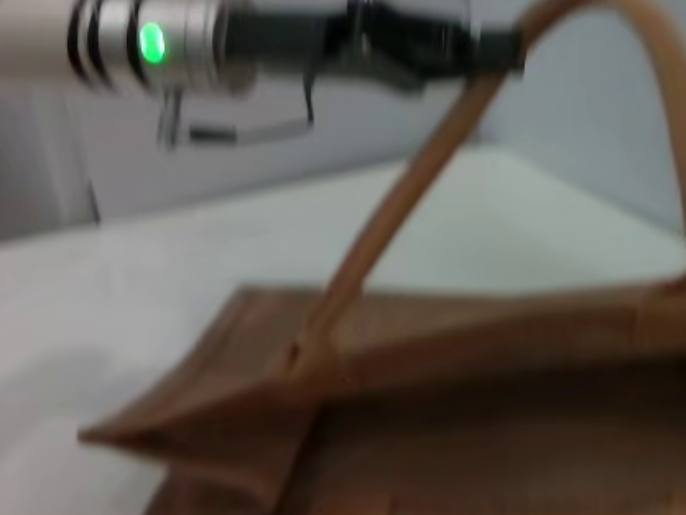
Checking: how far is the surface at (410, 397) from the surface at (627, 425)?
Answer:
Somewhere around 11.9 centimeters.
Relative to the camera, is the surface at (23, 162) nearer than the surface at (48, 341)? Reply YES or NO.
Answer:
NO.
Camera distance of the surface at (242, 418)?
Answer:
48.9 centimeters or so.
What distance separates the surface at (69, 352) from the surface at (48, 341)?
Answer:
I get 3.0 centimeters.
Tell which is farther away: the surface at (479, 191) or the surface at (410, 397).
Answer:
The surface at (479, 191).
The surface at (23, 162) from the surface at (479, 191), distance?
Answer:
It's about 44.8 centimeters.
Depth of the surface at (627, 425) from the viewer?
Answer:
About 50.0 centimeters from the camera.
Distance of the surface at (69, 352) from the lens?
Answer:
The camera is 68.1 centimeters from the surface at (69, 352).
